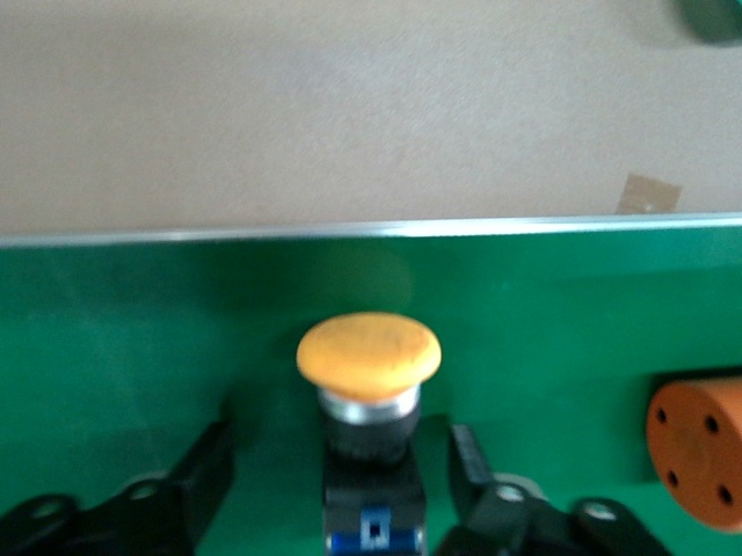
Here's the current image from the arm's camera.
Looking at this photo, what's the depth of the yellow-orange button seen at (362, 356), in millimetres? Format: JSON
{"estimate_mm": 124}

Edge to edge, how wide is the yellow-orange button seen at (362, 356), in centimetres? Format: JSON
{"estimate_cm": 4.1}

